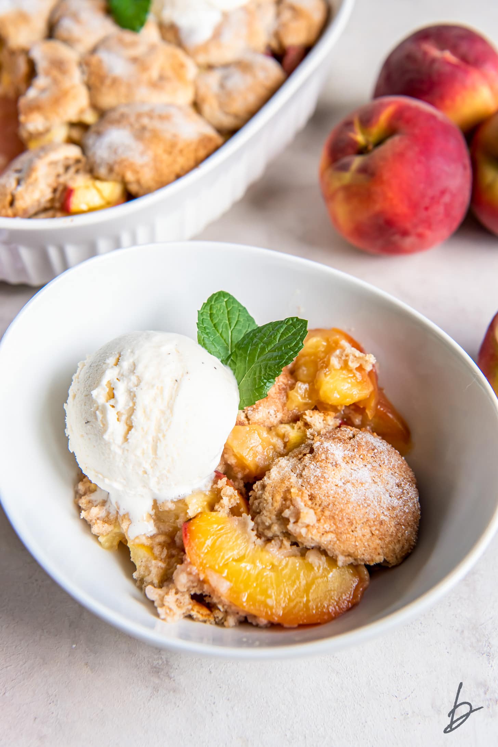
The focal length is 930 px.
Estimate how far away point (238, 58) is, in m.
0.47
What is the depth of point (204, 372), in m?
0.33
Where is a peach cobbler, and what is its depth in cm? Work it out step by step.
Pixel: (245, 468)
Endpoints: (71, 384), (411, 548)
Apparent size = √((411 - 71)² + (548 - 384)²) = 377 px
Actual size ≈ 13.1 cm
Depth = focal length × actual size / apparent size = 930 × 13.1 / 377 = 32.3 cm
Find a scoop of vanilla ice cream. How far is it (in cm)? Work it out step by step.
Pixel: (150, 420)
Endpoints: (129, 535), (175, 335)
Apparent size = √((175 - 129)² + (535 - 335)²) = 205 px
Actual size ≈ 7.1 cm
Depth = focal length × actual size / apparent size = 930 × 7.1 / 205 = 32.2 cm
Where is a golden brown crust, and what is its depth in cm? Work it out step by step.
Pixel: (341, 497)
Endpoints: (254, 485), (418, 511)
Apparent size = √((418 - 254)² + (511 - 485)²) = 166 px
Actual size ≈ 5.7 cm
Depth = focal length × actual size / apparent size = 930 × 5.7 / 166 = 31.9 cm
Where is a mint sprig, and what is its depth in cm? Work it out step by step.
Pixel: (248, 344)
Endpoints: (202, 307), (281, 370)
Apparent size = √((281 - 202)² + (370 - 307)²) = 101 px
Actual size ≈ 3.7 cm
Depth = focal length × actual size / apparent size = 930 × 3.7 / 101 = 34.1 cm
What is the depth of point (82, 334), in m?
0.36
